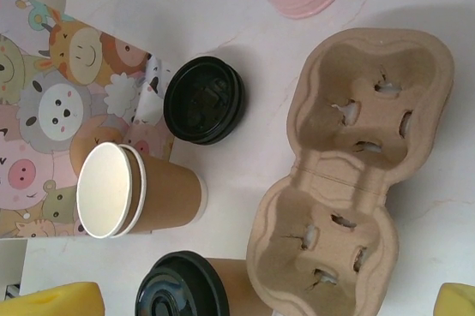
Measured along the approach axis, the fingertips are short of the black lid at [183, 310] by 9.3 centimetres.
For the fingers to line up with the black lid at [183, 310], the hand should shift 5.7 centimetres left.
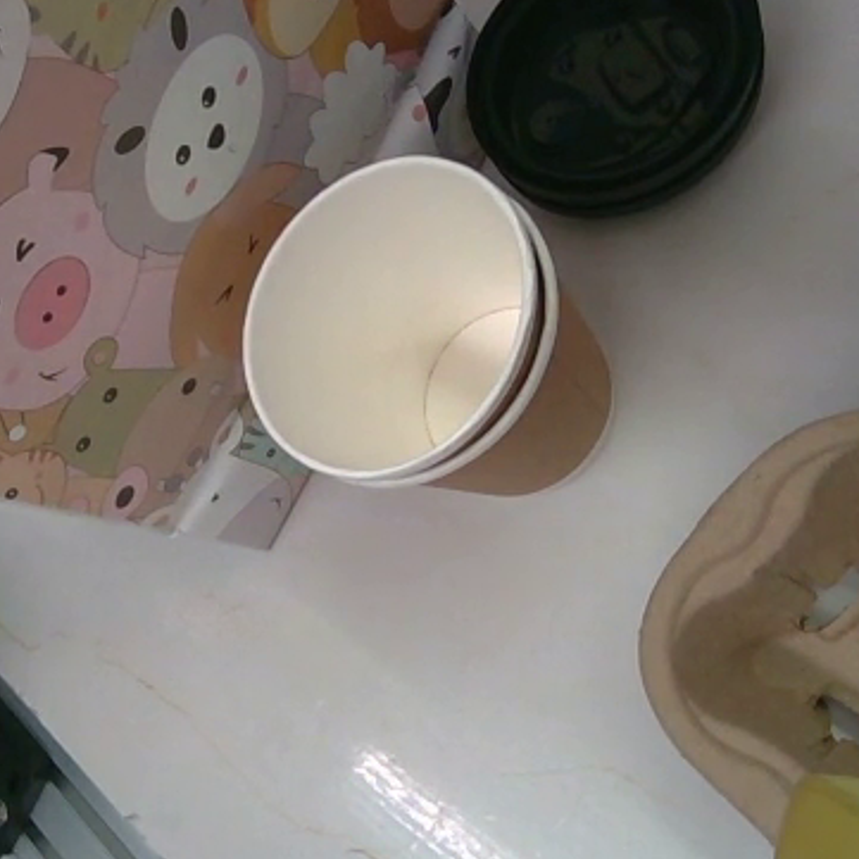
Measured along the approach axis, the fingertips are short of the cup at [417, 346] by 24.0 centimetres.
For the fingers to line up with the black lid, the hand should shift 10.1 centimetres right.
